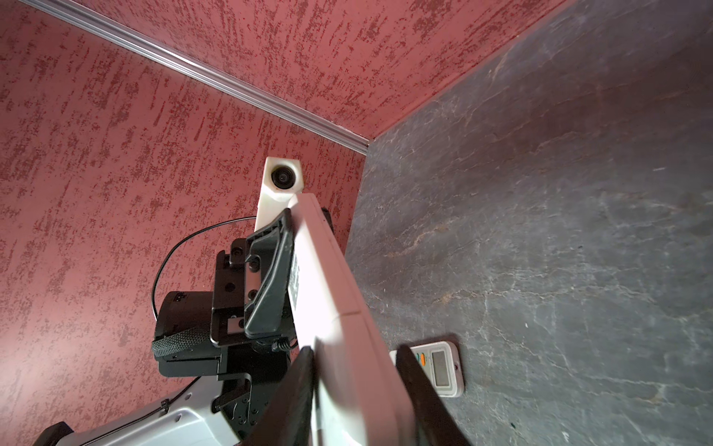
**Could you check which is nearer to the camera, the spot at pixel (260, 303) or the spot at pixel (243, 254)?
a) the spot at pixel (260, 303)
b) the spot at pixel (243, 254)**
a

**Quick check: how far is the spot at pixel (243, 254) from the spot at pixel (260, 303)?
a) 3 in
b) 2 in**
b

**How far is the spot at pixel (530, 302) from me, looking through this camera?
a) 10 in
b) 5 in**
a

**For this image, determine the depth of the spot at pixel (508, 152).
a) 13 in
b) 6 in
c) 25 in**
a

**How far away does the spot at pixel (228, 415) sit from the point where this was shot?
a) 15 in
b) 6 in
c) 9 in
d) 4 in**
c

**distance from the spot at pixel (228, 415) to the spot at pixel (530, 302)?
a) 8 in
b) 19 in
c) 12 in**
c

